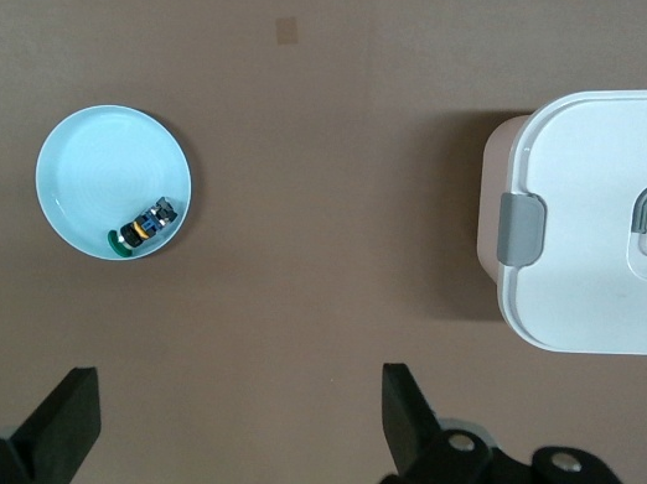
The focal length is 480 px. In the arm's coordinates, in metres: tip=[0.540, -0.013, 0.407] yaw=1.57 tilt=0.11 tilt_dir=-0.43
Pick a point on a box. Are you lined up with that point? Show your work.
Box: pixel (593, 224)
Spot straight below the gripper: (281, 178)
Error right in the image ≈ 0.276 m
Error up in the image ≈ -0.020 m
Image right, in the arm's axes = (cos(yaw), sin(yaw)) = (cos(1.57), sin(1.57)) = (0.001, 1.000)
Image up, in the arm's axes = (-sin(yaw), cos(yaw)) = (-1.000, 0.001)
Move = error right · image right + error up · image up = 0.276 · (0.001, 1.000) + (-0.020) · (-1.000, 0.001) = (0.020, 0.276) m
New position = tip + move = (0.540, -0.013) + (0.020, 0.276) = (0.560, 0.263) m
Length of the move = √(0.020² + 0.276²) = 0.277 m
Lined up (within 0.02 m)? 0.277 ≥ 0.02, so no
